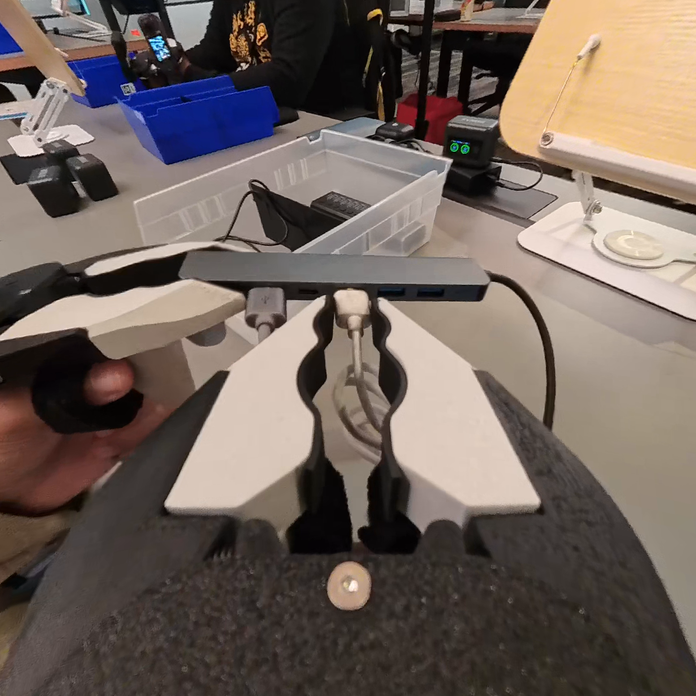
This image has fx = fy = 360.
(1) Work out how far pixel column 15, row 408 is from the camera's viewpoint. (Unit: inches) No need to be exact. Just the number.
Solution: 6
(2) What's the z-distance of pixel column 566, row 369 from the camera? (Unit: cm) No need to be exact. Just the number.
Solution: 32
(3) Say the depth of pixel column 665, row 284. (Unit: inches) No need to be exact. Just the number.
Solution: 15
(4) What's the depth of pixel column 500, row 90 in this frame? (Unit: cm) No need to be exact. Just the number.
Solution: 260
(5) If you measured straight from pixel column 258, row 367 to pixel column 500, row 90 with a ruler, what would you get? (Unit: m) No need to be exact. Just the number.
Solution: 3.36
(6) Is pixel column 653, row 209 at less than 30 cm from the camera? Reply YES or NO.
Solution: NO.
